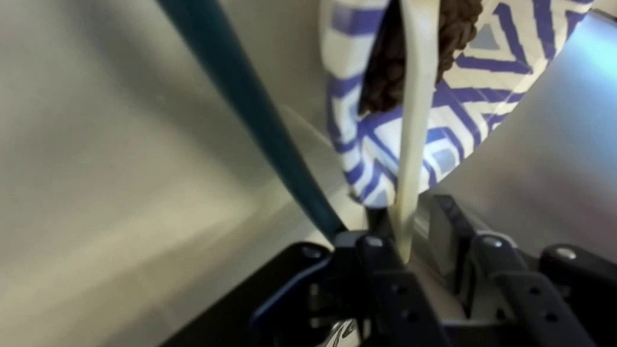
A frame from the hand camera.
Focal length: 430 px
At what distance from the camera does the point at (418, 82) appear?
Approximately 11.9 centimetres

For this image, determine the depth of the point at (129, 245).
Approximately 12.9 centimetres

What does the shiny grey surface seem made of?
Metal

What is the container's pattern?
It has purple-blue angled stripes on white.

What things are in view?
A black gripper, a teal rod, a pale stick, and a patterned container with dark brown pieces

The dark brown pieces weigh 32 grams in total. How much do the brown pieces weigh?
32 grams

